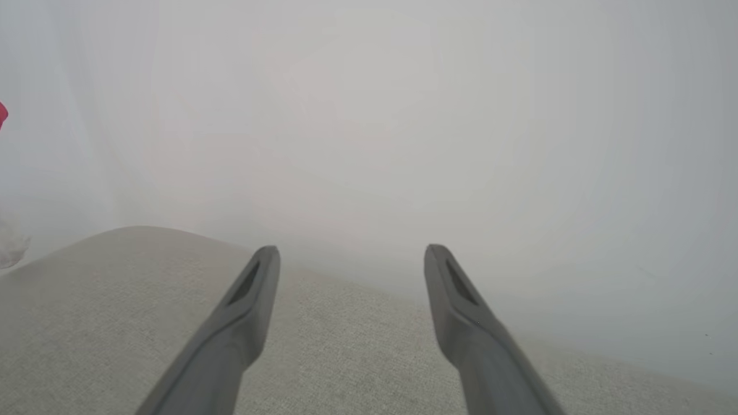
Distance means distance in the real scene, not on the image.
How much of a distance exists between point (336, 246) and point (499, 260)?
0.752 ft

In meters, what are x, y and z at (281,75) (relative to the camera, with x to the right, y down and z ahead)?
(-0.119, -0.181, 0.480)

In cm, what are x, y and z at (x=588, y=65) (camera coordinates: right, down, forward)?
(20.7, -13.4, 34.5)

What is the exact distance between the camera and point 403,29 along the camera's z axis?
15.59 inches

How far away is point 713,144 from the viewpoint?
331 millimetres

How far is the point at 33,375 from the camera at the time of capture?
0.285 meters

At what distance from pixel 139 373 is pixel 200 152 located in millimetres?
401

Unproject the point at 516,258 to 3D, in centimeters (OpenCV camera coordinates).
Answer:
(17.6, 6.1, 44.5)

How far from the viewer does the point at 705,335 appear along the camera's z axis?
39.2cm

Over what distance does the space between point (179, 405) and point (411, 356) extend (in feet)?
0.932

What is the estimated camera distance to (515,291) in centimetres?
46.1

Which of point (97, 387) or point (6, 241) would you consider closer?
point (97, 387)

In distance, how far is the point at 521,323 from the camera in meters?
0.473

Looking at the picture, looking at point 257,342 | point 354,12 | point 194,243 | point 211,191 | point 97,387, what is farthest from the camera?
point 211,191

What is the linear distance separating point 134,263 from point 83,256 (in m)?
0.096

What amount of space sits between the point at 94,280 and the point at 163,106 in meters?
0.326

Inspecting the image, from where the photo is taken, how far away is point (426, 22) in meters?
0.385

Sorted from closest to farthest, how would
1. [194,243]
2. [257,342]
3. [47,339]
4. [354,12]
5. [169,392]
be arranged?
[169,392], [257,342], [47,339], [354,12], [194,243]

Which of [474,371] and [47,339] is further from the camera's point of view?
[47,339]

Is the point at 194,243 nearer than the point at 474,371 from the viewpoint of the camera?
No

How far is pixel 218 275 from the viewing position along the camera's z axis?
42.7cm

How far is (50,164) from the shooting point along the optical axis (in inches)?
28.10

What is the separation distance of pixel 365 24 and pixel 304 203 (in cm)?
26.6
